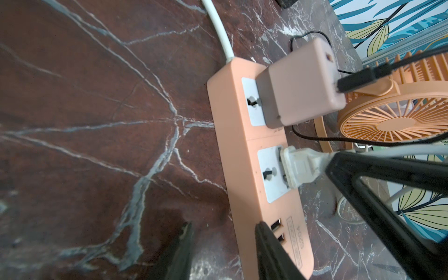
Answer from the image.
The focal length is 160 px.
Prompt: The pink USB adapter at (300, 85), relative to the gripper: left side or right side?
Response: Right!

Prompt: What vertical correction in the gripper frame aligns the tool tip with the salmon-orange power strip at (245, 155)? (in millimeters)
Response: The up/down move of the end effector in its own frame that lines it up with the salmon-orange power strip at (245, 155) is 32 mm up.

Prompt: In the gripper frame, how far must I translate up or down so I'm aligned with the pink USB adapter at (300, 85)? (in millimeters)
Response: The TCP, moving up or down in the tool frame to center on the pink USB adapter at (300, 85), needs to go 73 mm up.

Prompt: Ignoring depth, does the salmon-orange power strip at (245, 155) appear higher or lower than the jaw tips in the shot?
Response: In the shot, the salmon-orange power strip at (245, 155) appears higher than the jaw tips.

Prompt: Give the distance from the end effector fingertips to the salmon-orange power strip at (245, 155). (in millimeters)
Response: About 44 mm from the salmon-orange power strip at (245, 155).

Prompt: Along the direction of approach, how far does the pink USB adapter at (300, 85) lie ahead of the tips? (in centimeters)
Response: About 3.6 cm.

